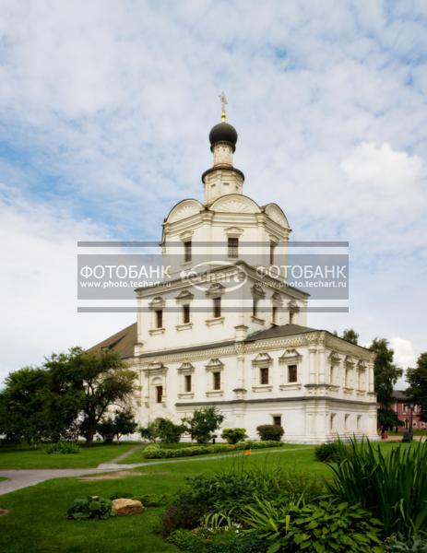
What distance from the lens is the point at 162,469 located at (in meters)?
19.9

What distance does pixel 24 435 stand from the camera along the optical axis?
32688 millimetres

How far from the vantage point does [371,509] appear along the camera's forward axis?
7.13 m

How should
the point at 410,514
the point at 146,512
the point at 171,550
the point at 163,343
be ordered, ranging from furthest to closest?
the point at 163,343
the point at 146,512
the point at 171,550
the point at 410,514

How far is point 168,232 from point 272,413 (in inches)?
685

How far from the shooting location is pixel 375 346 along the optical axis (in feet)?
182

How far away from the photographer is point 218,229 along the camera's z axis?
133 feet

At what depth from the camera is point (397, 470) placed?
22.6 ft

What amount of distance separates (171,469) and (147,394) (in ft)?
74.0

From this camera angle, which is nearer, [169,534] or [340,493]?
[340,493]

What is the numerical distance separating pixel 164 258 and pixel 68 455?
20.2 metres

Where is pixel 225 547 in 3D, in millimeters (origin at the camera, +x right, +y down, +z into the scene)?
(173, 3916, 7461)

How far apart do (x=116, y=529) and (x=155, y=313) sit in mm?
33840

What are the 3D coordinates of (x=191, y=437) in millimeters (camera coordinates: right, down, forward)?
(-1444, 10496, 33750)

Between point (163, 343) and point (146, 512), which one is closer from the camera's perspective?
point (146, 512)

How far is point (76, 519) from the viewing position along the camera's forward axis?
10414 mm

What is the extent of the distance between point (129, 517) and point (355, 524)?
5.40m

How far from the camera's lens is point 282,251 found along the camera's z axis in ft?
141

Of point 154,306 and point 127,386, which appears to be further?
point 154,306

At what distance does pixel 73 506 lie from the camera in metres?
11.0

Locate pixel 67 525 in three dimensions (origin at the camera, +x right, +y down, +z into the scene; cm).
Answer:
(-281, 481, 998)

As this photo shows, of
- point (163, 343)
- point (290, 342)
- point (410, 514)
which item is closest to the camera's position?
point (410, 514)

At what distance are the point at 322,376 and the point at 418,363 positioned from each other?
28423 millimetres
